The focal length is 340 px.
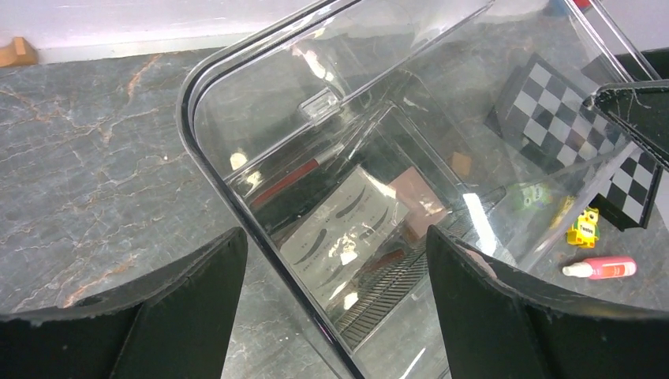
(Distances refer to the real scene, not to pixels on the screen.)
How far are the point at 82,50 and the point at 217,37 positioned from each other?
0.173 metres

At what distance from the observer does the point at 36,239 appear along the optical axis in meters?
0.379

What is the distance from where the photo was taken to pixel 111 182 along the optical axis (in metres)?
0.411

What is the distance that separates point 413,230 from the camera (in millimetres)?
314

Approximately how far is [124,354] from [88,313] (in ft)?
0.034

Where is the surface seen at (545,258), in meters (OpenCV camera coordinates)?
(0.327, 0.108, 0.539)

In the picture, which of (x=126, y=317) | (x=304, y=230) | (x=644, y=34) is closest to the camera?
(x=126, y=317)

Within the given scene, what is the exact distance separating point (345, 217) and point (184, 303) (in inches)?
8.64

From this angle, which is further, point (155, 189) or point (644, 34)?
point (644, 34)

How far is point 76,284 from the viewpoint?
0.378 m

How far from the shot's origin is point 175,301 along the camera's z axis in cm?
8.2

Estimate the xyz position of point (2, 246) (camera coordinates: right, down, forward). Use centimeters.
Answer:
(-36.8, 6.2, 37.0)

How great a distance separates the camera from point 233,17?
488 millimetres

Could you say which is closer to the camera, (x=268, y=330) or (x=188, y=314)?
(x=188, y=314)

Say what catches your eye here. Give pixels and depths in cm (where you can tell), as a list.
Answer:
- white eyebrow card (346, 225): 30.0 cm
- brown palette (416, 196)

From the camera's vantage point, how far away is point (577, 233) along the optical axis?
1.782 ft

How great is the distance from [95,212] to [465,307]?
0.443 metres

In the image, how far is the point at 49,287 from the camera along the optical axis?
1.218 ft
